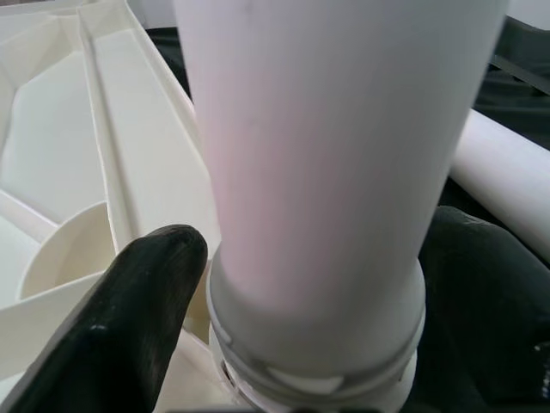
Operator: From the viewpoint of this shot, is the surface at <400, 336> under 3 centimeters away? Answer yes or no.
Robot: No.
Operator: Depth reading at the surface at <247, 377>? A rough figure will do.
Robot: The surface at <247, 377> sits about 7 centimeters away.
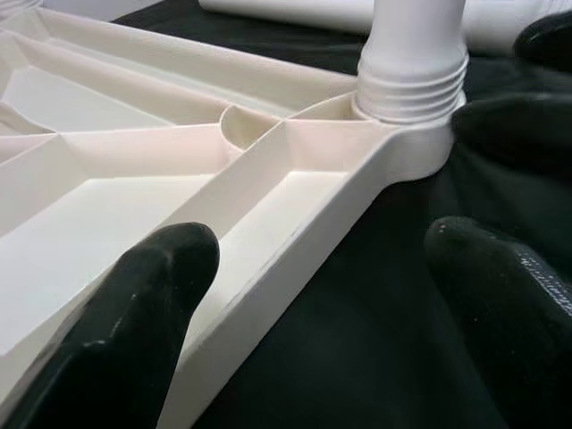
Operator: From the viewpoint of this shot, is the surface at <534, 362> under 4 centimeters away? Answer yes or no.
Robot: No.
Operator: Depth reading at the surface at <442, 124>? A rough figure will do.
Robot: The surface at <442, 124> sits about 16 centimeters away.
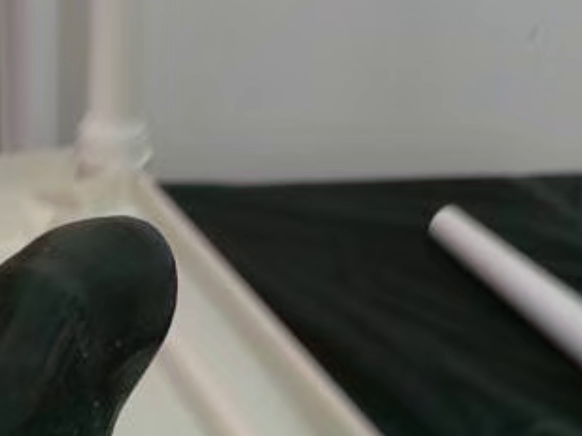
Operator: From the viewpoint of this shot, is the surface at <365, 323> under 68 centimeters away? Answer yes or no.
Robot: Yes.
Operator: Depth reading at the surface at <76, 34>? A rough figure will do.
Robot: The surface at <76, 34> sits about 52 centimeters away.
